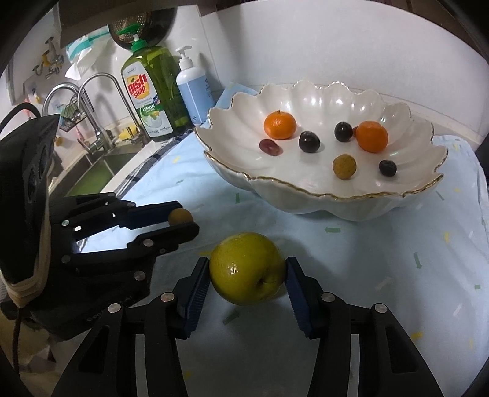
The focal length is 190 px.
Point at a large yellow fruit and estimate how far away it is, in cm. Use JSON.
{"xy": [247, 267], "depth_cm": 9.5}
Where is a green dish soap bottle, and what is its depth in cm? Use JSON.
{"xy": [150, 72], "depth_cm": 24.8}
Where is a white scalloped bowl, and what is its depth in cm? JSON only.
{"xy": [298, 191], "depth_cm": 10.0}
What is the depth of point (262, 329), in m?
0.113
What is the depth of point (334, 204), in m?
0.104
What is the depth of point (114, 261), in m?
0.090
